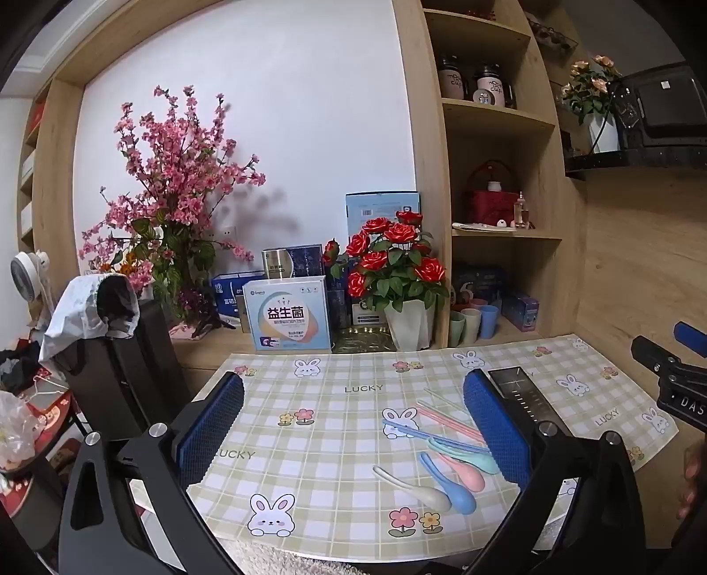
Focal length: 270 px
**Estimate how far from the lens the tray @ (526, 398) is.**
It's about 19.9in away.

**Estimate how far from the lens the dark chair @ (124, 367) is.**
It's about 21.2in away.

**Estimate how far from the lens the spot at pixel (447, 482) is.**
It's about 13.5in away.

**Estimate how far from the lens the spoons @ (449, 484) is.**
It's about 13.3in away.

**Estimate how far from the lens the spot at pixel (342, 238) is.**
It's about 42.3in away.

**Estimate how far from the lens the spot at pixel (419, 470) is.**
It's about 15.1in away.

